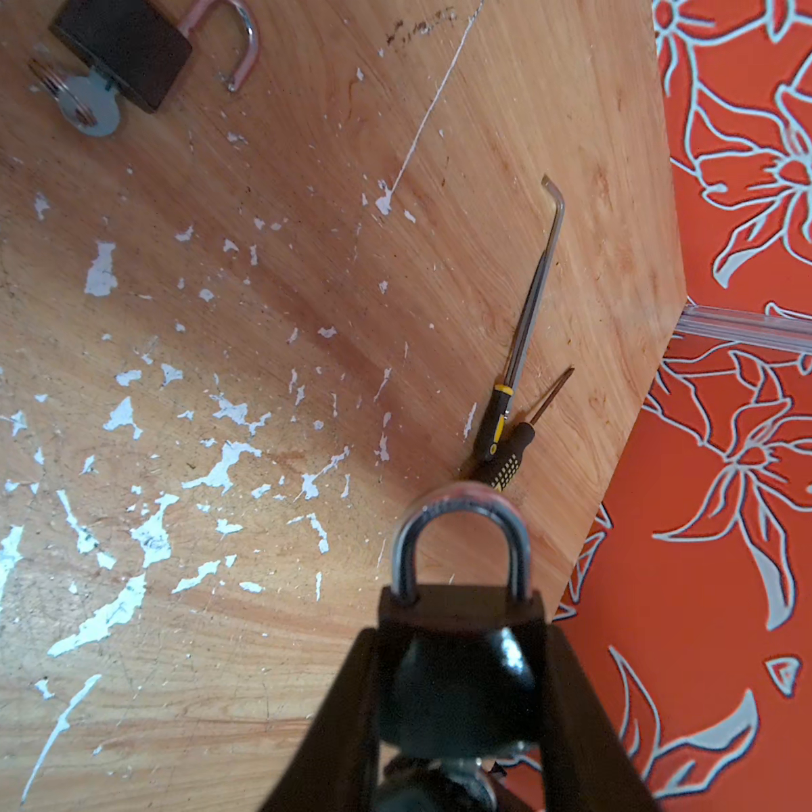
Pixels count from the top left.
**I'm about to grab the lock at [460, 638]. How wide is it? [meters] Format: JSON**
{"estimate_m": 0.031}

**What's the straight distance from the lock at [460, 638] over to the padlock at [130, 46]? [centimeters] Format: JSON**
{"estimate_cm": 20.3}

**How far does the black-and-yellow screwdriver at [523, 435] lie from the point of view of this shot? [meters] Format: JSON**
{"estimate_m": 0.413}

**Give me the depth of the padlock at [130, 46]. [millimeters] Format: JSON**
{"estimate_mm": 156}

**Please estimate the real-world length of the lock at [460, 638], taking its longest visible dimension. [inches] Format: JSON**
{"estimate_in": 1.9}

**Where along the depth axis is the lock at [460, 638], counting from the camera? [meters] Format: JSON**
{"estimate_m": 0.082}

